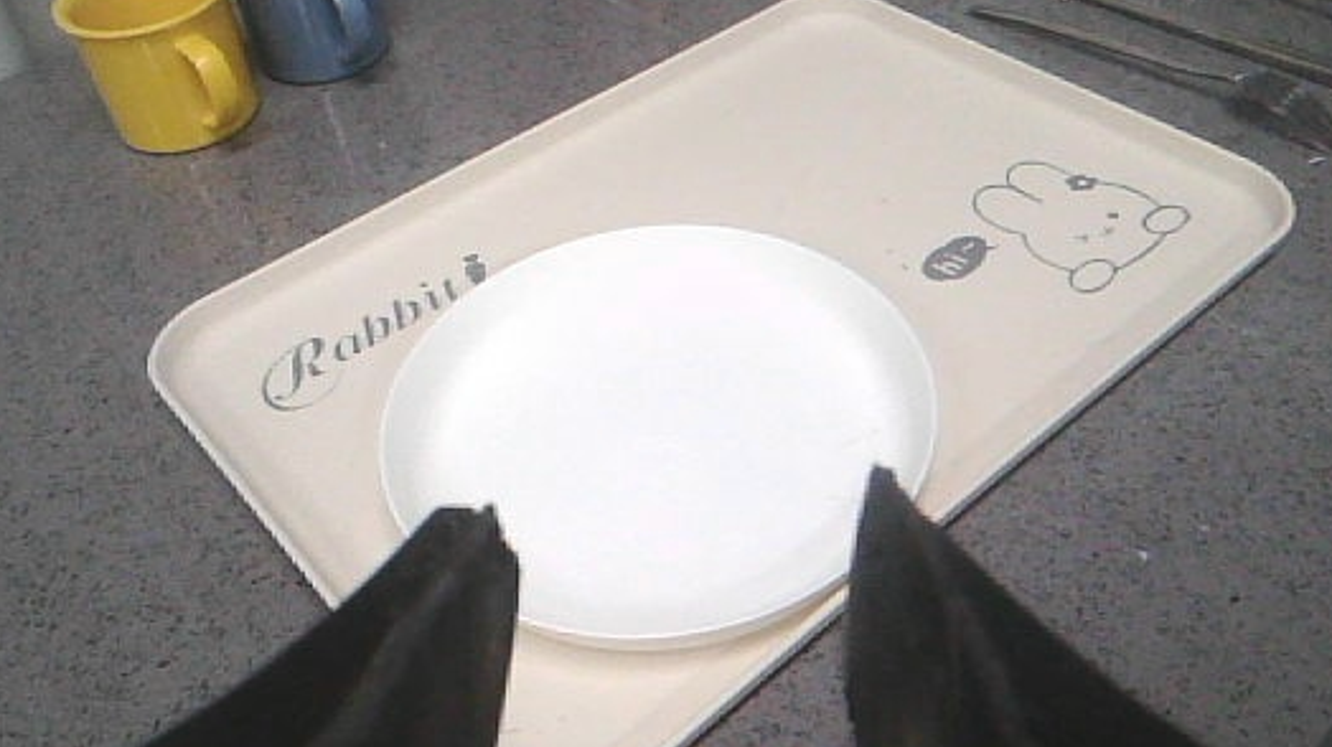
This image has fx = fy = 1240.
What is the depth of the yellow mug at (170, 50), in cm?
52.8
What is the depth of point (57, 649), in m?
0.38
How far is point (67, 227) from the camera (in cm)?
54.7
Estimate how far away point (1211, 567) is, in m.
0.38
